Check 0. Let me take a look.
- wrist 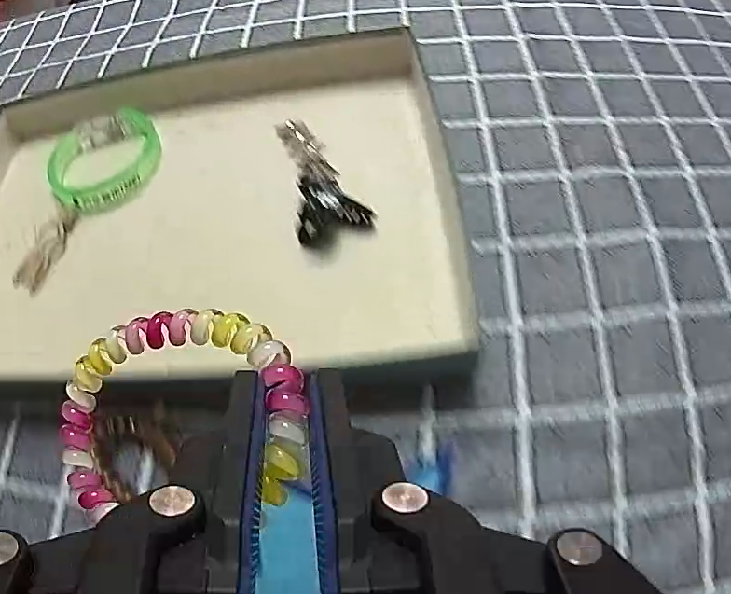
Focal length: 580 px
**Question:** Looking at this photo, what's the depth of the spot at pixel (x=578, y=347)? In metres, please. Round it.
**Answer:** around 0.24 m

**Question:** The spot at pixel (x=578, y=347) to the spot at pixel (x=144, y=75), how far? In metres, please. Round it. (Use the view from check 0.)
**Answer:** around 0.30 m

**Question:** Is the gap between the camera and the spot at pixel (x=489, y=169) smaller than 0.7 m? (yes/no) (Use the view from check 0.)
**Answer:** yes

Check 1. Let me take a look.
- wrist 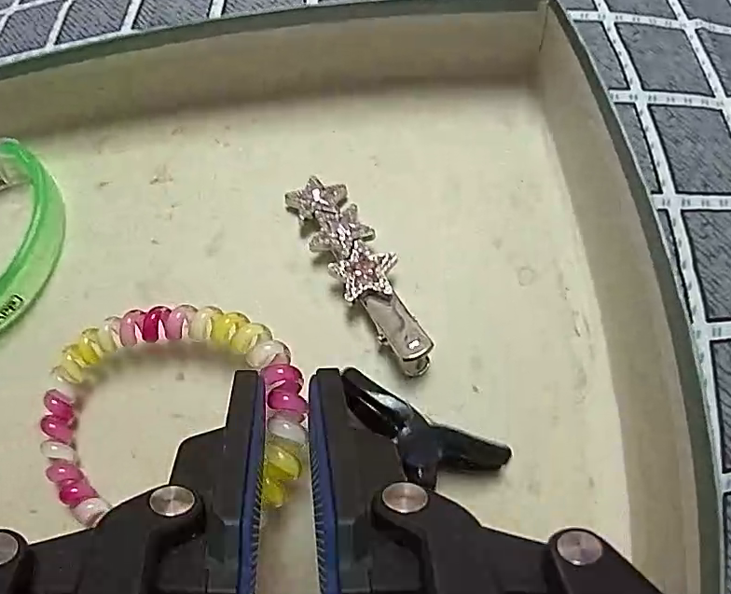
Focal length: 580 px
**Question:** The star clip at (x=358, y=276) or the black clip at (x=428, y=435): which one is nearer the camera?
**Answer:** the black clip

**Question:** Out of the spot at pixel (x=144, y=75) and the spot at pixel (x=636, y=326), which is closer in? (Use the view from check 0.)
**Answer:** the spot at pixel (x=636, y=326)

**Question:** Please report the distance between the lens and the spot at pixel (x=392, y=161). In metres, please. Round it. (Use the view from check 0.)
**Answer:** around 0.30 m

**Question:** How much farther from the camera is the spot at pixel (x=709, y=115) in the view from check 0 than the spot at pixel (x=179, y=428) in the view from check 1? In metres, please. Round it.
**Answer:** 0.17 m

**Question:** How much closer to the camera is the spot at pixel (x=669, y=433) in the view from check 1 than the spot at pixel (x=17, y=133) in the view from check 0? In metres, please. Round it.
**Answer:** 0.23 m

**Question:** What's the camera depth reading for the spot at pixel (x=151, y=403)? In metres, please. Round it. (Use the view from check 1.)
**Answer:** around 0.14 m

